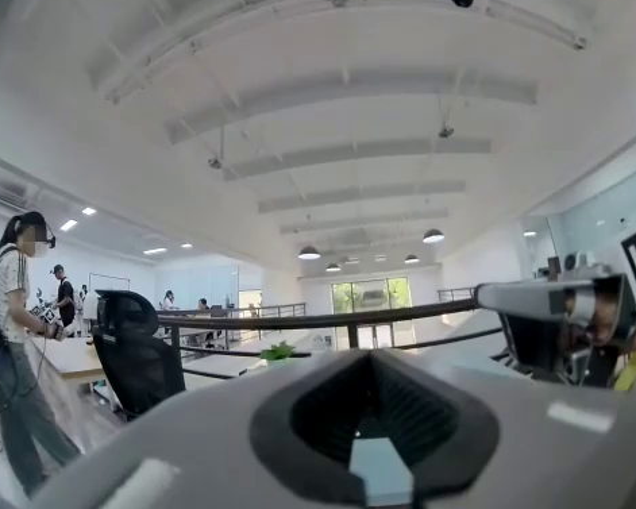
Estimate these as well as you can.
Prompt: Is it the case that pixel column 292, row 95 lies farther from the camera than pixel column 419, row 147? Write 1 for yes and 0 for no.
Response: 0

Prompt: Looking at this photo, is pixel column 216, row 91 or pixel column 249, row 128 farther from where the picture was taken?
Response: Pixel column 249, row 128.

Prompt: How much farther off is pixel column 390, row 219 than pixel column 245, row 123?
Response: 2.71 m.

